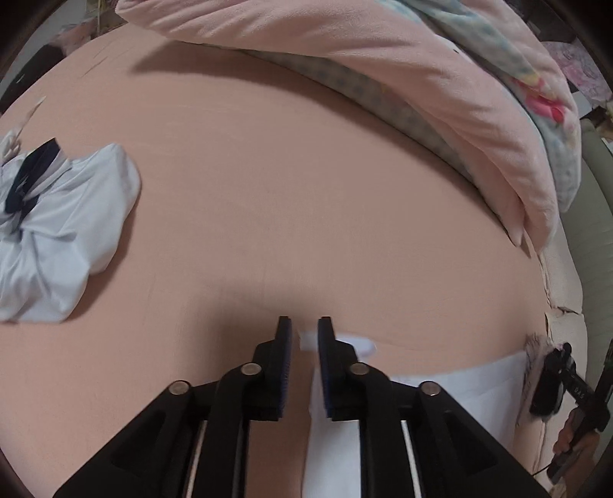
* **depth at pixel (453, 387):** 0.180m
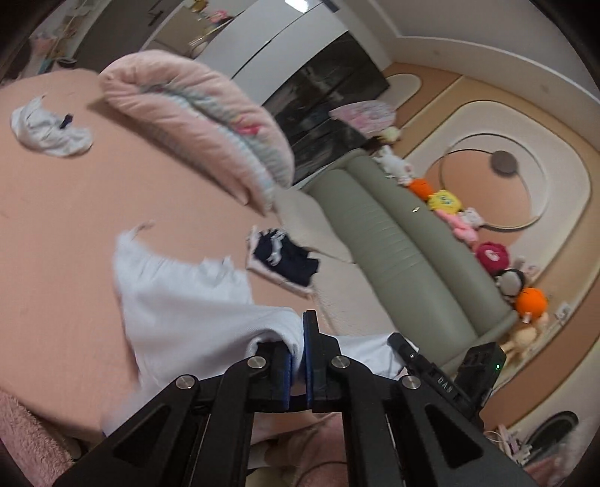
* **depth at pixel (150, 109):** 0.554m
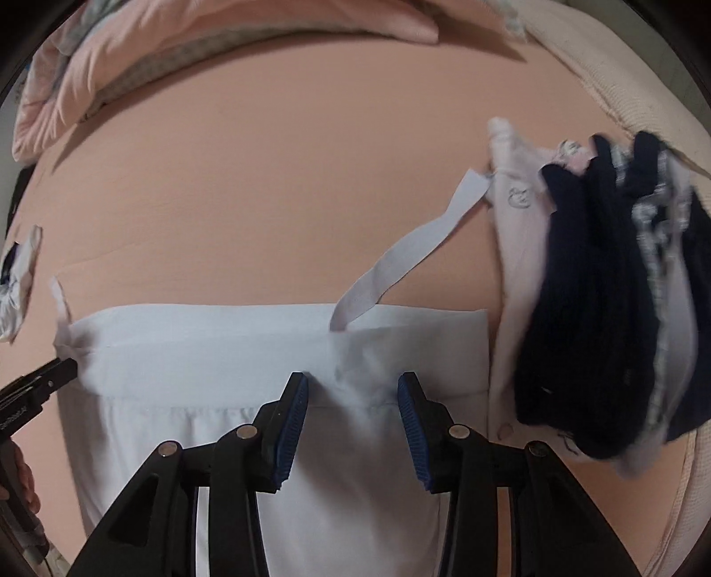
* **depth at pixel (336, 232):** 0.128m
